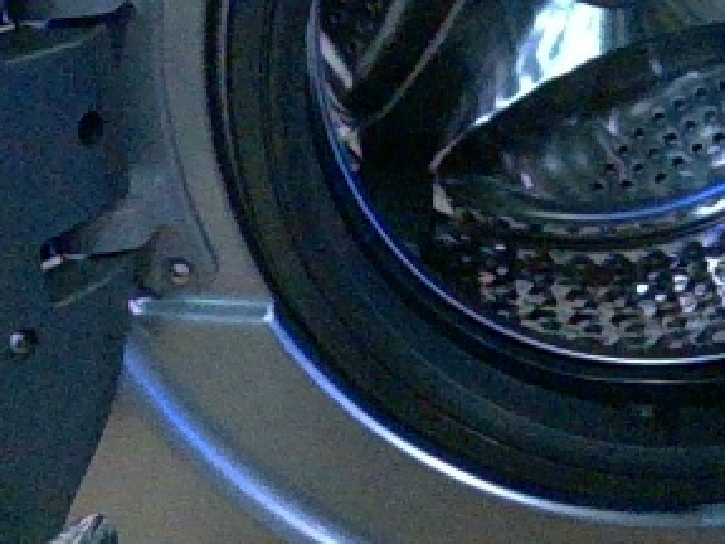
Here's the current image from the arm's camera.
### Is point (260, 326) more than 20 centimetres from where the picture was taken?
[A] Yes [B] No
A

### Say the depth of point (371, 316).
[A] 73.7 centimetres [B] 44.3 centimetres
B

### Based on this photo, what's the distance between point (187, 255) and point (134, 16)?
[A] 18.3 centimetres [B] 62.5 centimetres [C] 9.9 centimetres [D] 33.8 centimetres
C

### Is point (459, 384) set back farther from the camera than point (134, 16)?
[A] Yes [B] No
A

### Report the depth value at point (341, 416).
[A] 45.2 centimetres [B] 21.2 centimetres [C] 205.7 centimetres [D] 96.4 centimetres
A

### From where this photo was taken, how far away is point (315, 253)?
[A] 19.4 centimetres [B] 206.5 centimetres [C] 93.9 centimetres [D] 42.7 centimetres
D

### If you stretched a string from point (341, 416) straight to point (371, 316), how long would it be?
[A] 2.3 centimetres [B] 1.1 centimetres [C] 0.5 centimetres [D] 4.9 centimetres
D

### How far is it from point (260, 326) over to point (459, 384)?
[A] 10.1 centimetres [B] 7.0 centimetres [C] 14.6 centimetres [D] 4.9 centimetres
A

